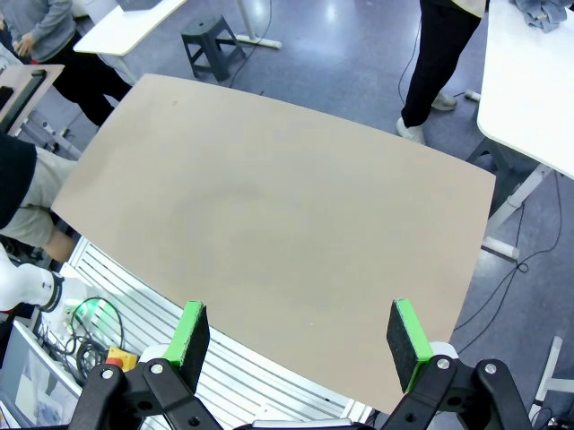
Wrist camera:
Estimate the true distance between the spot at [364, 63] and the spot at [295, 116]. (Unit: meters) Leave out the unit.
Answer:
1.568
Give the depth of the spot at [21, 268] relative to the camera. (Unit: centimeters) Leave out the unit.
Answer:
63.9
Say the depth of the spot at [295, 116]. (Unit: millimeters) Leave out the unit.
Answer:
841
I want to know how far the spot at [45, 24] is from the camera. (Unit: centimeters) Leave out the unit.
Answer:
113.0
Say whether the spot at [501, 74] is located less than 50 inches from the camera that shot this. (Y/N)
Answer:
Y.
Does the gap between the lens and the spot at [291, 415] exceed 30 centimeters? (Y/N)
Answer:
Y.
